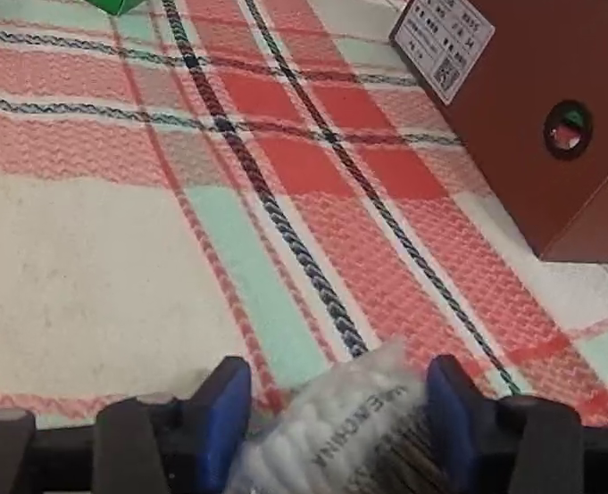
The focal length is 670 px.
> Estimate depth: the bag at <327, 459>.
Close to 12.8 cm.
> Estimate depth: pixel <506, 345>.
Close to 21.9 cm.
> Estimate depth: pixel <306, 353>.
Close to 18.1 cm.
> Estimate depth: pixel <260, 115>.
Close to 27.0 cm.
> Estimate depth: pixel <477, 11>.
Close to 31.1 cm.
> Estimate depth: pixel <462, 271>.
Close to 24.3 cm.
